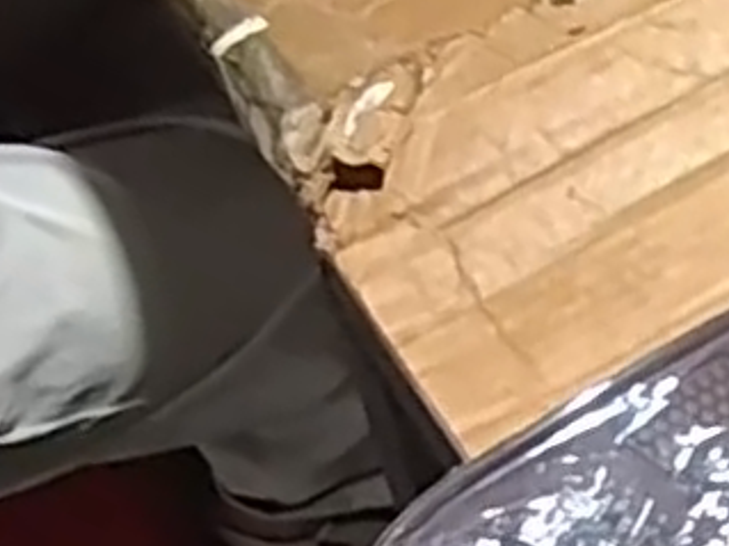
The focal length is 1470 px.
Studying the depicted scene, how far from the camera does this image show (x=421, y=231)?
0.436m

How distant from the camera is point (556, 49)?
456 millimetres

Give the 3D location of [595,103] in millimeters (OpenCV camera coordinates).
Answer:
(70, -52, 447)

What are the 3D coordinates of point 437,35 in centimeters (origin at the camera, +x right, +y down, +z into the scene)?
(2.3, -7.4, 46.6)

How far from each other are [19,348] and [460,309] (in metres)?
0.297

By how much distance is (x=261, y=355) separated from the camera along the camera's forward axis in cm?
69.0

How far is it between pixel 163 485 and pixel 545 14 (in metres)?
0.575

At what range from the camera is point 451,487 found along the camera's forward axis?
0.359 metres

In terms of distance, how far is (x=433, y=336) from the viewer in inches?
16.49

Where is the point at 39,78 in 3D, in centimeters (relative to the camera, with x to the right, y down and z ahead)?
(-18.7, -11.2, 90.0)

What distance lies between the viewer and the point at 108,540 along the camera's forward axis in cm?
95.9

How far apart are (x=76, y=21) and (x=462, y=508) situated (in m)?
0.620

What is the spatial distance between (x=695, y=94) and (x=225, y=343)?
0.970 ft

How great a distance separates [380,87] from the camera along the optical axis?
45.3cm

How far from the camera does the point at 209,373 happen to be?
68.5cm

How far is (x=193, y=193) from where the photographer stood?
65.3 cm

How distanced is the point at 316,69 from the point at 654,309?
0.456ft
